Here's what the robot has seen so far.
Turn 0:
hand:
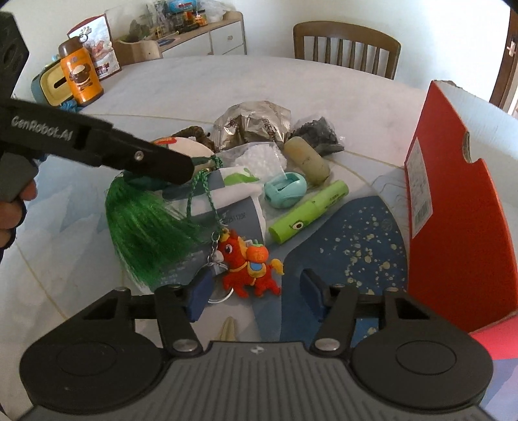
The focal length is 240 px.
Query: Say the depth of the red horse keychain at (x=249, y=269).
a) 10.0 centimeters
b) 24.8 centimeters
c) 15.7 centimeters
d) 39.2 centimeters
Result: c
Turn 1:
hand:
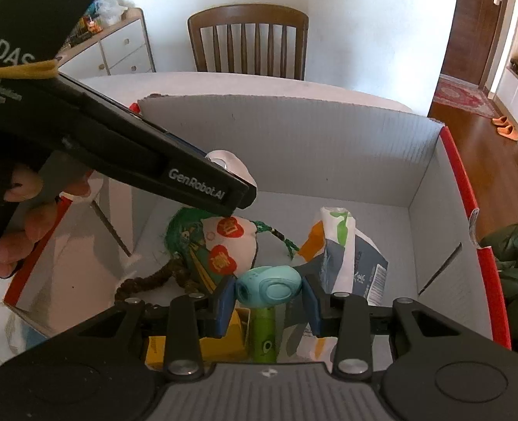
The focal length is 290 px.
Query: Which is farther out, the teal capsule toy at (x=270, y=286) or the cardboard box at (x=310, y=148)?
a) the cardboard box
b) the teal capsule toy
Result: a
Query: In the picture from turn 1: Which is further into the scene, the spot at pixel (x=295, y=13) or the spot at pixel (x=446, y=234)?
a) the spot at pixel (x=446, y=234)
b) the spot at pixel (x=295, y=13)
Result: b
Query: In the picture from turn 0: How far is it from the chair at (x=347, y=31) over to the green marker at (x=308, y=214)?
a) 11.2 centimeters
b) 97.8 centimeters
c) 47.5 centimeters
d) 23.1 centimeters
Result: b
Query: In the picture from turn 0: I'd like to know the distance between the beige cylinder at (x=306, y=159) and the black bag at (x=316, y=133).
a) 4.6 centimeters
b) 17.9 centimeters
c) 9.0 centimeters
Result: a
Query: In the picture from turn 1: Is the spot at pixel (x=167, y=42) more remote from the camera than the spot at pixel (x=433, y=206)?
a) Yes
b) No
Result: a
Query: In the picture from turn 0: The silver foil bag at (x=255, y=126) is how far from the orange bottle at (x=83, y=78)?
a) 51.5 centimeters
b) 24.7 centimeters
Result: a
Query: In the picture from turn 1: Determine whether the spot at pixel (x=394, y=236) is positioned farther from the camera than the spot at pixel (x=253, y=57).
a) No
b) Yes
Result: a
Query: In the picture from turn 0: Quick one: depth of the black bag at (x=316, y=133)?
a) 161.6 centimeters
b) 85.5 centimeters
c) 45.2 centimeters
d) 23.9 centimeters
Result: d
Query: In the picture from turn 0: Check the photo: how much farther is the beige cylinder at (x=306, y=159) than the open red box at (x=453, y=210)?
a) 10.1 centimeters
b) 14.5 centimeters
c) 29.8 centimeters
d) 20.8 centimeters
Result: a
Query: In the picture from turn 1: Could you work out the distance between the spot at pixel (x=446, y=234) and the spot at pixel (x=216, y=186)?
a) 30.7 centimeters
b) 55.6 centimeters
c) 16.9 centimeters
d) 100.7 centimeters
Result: c
